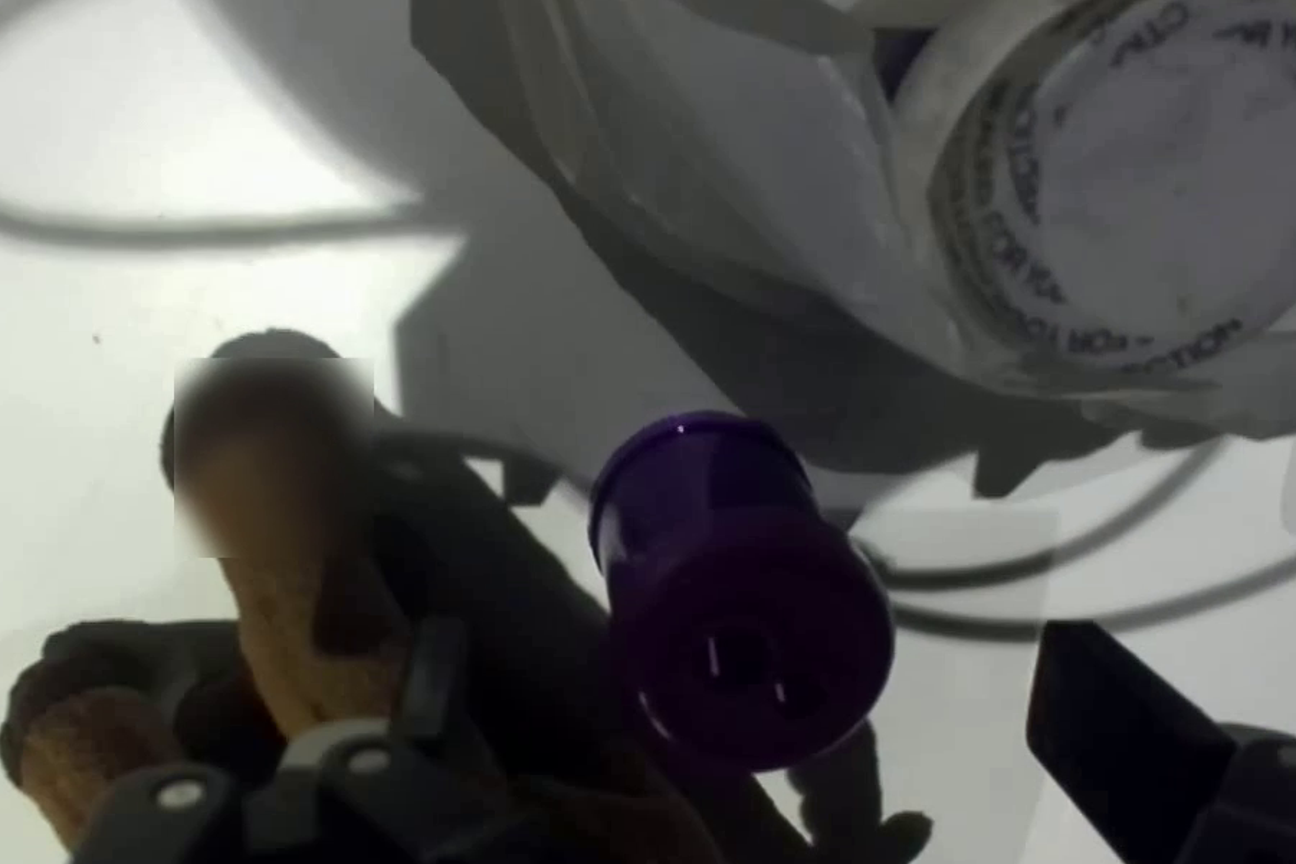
Seen from the camera, the dark purple cup near (x=747, y=598) lies at a depth of 6 in.
